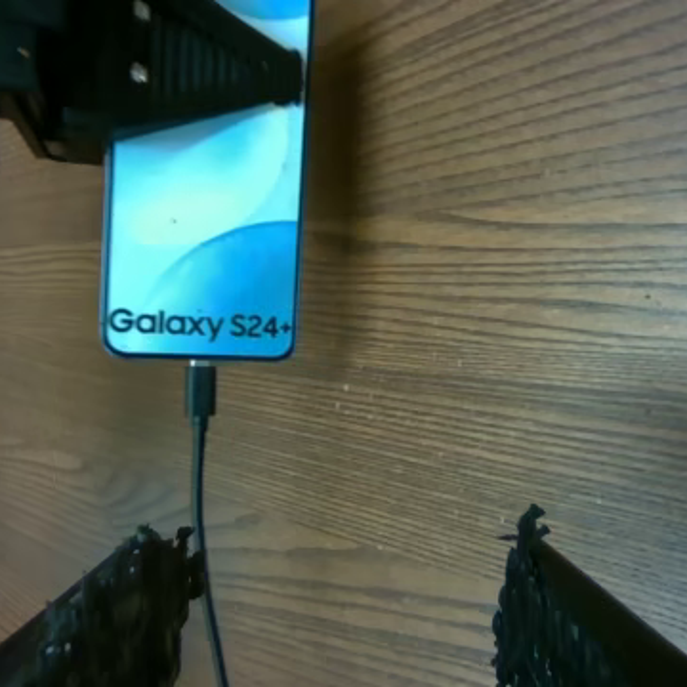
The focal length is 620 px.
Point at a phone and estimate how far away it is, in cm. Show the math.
Pixel: (207, 178)
Edges: (199, 358), (206, 121)
Size in the image = sqrt((206 - 199)^2 + (358 - 121)^2) = 237 px
Physical size ≈ 9.0 cm
Depth = focal length * physical size / size in the image = 620 * 9.0 / 237 = 23.5 cm
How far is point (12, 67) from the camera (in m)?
0.184
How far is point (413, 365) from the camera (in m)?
0.291
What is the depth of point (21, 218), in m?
0.507
